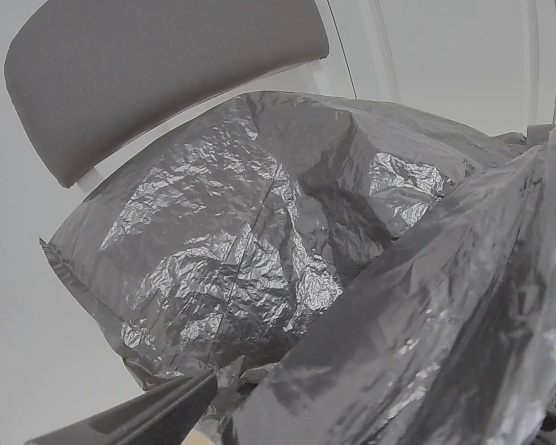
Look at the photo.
depth at the point at (x=203, y=78) (inches):
10
the point at (x=146, y=114) observed depth (inches):
9
the point at (x=150, y=67) z distance from camera (inches):
8
the point at (x=119, y=294) z distance from camera (inches):
6
Distance (the point at (x=146, y=114), the point at (x=470, y=67)) (inches):
19
